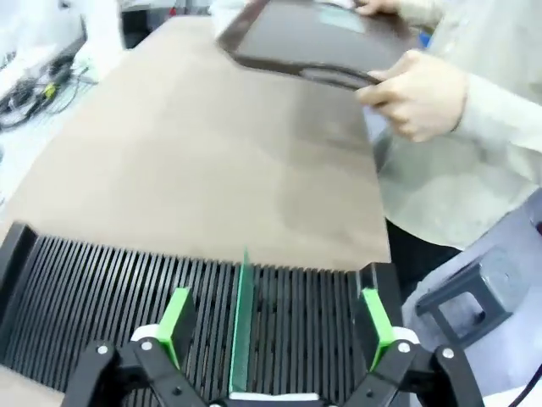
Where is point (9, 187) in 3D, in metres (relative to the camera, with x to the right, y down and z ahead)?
(-0.642, -0.063, 0.543)

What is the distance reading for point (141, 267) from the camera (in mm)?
312

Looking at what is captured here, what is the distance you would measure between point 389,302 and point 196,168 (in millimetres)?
318

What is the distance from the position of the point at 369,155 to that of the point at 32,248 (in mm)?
535

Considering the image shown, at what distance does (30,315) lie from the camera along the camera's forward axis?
0.836 feet

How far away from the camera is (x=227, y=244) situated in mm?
365

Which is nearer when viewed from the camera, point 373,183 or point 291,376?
point 291,376

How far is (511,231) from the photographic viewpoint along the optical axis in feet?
5.07

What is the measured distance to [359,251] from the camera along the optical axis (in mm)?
378

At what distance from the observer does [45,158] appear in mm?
431

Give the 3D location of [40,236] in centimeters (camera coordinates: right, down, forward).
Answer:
(-30.2, 3.1, 31.4)

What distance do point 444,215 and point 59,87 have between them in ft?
3.81

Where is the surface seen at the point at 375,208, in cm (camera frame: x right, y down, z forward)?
(15.3, -0.8, 42.6)

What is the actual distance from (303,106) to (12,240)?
21.19 inches

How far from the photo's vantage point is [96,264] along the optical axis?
307mm

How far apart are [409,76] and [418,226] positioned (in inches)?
12.76

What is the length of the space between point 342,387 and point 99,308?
262 millimetres

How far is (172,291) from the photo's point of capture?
302 mm

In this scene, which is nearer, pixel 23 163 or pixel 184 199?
pixel 184 199

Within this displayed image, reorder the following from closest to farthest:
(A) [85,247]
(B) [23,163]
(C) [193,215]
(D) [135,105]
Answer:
1. (A) [85,247]
2. (C) [193,215]
3. (D) [135,105]
4. (B) [23,163]

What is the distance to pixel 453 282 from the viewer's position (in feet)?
3.41

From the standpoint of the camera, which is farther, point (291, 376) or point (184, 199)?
point (184, 199)

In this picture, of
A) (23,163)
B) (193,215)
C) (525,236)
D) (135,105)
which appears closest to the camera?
(193,215)
